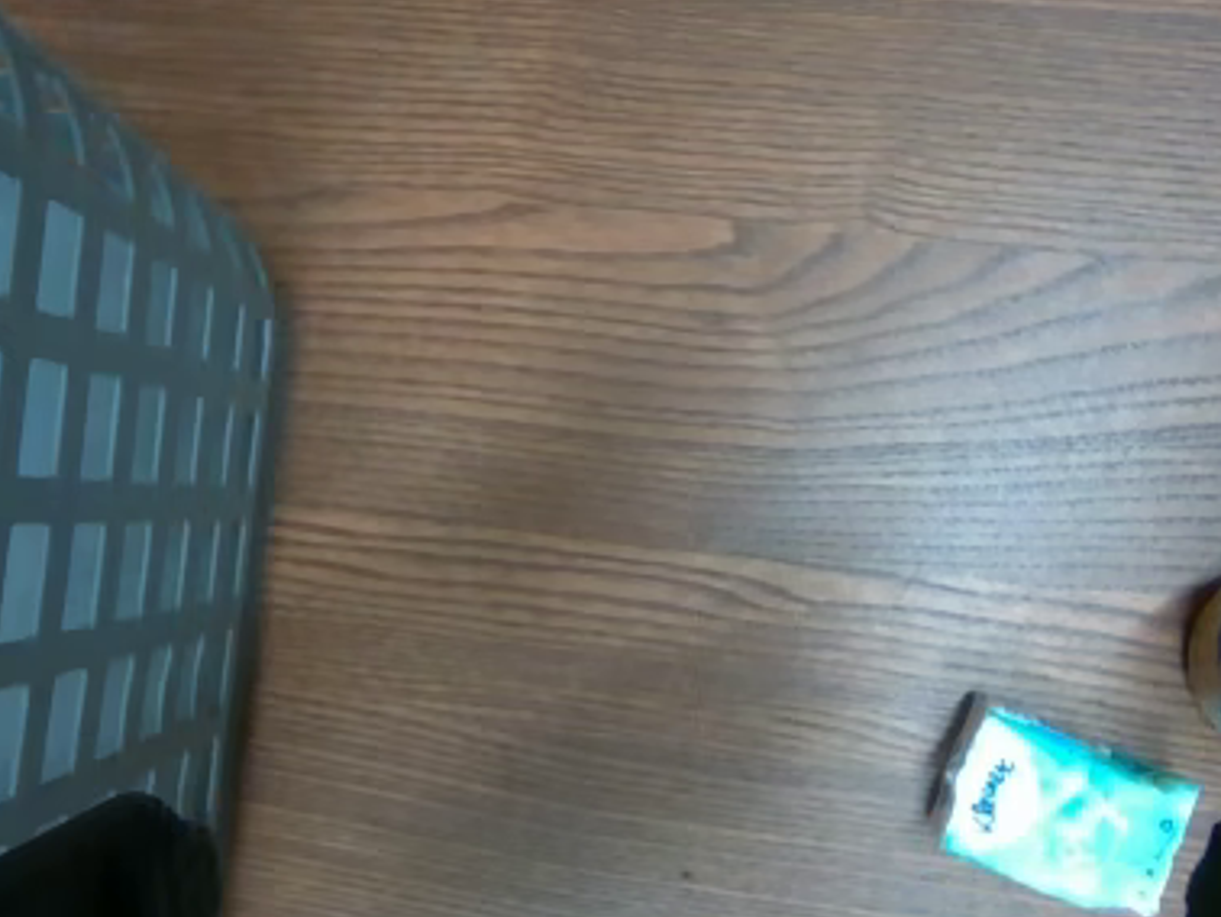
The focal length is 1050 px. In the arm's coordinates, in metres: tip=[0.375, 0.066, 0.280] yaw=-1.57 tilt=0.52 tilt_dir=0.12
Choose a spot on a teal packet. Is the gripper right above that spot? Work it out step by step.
Teal packet: pixel (1057, 812)
Spot straight below the gripper: (742, 630)
Offset right in the picture ~ 0.105 m
Offset up in the picture ~ -0.056 m
Picture right, in the arm's axes = (cos(yaw), sin(yaw)) = (cos(-1.57), sin(-1.57)) = (0.001, -1.000)
Picture up, in the arm's axes = (-sin(yaw), cos(yaw)) = (1.000, 0.001)
Move = offset right * picture right + offset up * picture up = 0.105 * (0.001, -1.000) + (-0.056) * (1.000, 0.001) = (-0.056, -0.105) m
Goal = tip + move = (0.375, 0.066) + (-0.056, -0.105) = (0.319, -0.039) m
Length of the move = sqrt((-0.056)**2 + (-0.105)**2) = 0.119 m
Lined up (within 0.02 m)? 0.119 >= 0.02, so no
